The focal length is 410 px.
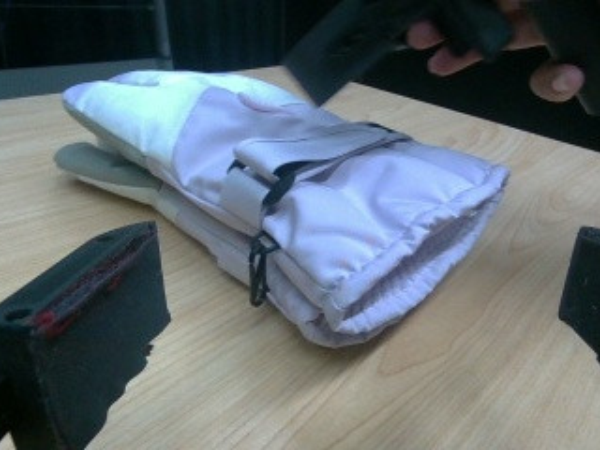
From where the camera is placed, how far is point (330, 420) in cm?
14.0

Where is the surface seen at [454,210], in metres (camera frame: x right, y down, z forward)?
(0.058, -0.005, 0.150)

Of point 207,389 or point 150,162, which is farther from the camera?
point 150,162

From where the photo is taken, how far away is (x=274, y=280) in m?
0.16

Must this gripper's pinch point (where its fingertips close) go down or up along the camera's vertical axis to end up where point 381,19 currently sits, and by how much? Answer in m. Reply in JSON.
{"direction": "up", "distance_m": 0.083}

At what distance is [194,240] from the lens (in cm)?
23.2

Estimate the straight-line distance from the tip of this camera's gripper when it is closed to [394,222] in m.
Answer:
0.04

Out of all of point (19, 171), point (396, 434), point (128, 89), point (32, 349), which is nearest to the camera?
point (32, 349)

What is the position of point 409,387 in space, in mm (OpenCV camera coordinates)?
(42, 62, 152)

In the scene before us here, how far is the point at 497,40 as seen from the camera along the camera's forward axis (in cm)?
16.5

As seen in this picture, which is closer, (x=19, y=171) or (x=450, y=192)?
(x=450, y=192)

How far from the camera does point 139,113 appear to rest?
213 mm

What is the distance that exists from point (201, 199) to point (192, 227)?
0.03 meters

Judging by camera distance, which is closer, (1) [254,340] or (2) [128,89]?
(1) [254,340]

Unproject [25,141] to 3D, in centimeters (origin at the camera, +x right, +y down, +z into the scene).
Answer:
(-22.3, -6.8, 34.4)

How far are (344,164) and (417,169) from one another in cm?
2.9

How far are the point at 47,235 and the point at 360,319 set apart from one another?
0.610 feet

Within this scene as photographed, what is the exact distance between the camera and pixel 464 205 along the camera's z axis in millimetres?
152

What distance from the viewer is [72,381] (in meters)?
0.06

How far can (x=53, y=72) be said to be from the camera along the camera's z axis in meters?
1.22

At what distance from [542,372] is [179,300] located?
0.520 ft

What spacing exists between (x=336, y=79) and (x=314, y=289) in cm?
8.4

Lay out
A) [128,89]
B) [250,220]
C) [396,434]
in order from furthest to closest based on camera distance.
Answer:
[128,89]
[250,220]
[396,434]

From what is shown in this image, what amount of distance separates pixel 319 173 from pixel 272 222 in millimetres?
27

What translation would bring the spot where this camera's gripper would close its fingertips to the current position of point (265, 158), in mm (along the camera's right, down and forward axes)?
(-29, -33, 43)

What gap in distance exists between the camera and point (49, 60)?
1.25 metres

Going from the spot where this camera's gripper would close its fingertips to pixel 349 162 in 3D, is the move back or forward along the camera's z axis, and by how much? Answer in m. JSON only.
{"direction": "forward", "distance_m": 0.052}
